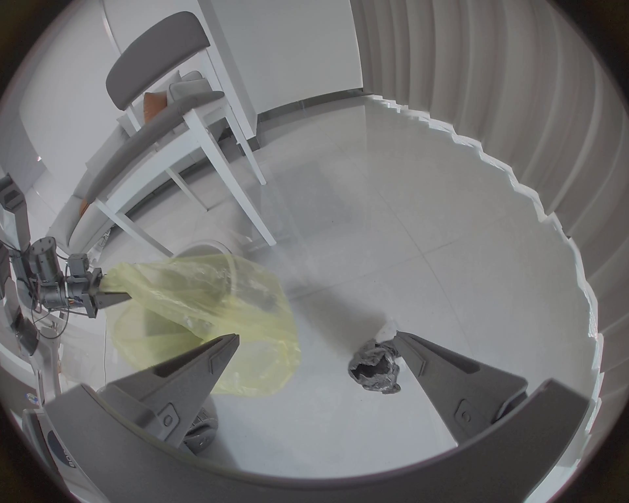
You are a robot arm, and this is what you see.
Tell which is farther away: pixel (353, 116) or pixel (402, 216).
Pixel (353, 116)
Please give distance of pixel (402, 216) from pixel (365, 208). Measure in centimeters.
12.3 centimetres
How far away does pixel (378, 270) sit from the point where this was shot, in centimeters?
42.9 centimetres
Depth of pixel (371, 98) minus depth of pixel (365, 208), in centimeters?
75.0 centimetres
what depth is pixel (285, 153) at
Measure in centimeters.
89.0 centimetres
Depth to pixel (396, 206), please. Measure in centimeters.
52.3 centimetres
